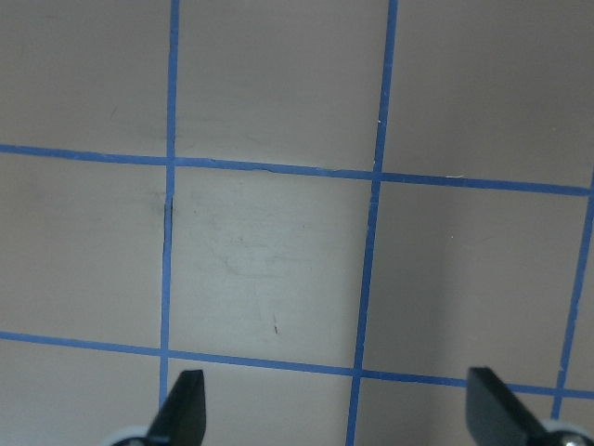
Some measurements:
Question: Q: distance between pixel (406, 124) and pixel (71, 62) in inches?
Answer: 15.5 inches

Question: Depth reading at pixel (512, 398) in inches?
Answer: 4.8 inches

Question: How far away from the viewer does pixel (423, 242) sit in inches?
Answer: 19.6 inches

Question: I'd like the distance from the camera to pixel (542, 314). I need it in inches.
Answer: 19.6 inches

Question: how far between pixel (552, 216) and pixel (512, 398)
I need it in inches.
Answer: 16.8 inches

